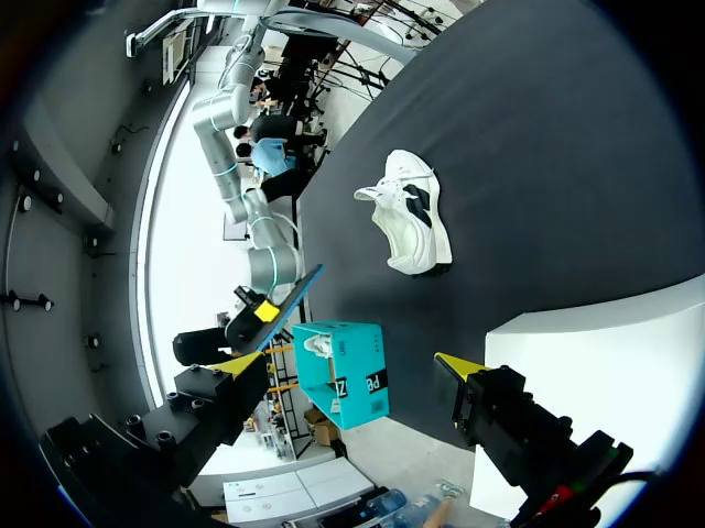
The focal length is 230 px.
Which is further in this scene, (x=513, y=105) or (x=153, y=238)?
(x=153, y=238)

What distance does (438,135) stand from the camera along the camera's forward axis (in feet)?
1.362

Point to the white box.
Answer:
(594, 351)

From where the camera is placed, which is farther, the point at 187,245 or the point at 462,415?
the point at 187,245

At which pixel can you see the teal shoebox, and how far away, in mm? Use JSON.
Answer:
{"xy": [347, 374], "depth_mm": 556}

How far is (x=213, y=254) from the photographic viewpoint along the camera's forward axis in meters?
2.993

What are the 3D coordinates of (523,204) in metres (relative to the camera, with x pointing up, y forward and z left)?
(0.104, 0.282, -0.274)

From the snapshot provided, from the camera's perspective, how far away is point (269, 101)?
2.673 metres

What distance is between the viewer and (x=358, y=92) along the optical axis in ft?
6.677

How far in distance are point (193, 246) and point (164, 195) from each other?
108.0cm

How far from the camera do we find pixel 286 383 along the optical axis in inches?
126.86

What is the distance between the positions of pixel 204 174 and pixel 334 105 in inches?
91.70

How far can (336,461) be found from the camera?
2.551 m

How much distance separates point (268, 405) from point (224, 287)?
5.929 feet

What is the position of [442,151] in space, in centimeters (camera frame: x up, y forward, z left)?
(24.8, 41.5, -19.2)

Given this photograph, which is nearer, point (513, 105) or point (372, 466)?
point (513, 105)

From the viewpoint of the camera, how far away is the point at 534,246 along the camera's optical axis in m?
0.273

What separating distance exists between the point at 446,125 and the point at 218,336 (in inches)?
95.48

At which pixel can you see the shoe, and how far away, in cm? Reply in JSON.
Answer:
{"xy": [409, 212], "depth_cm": 40.2}

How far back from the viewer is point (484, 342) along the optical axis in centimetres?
35.7
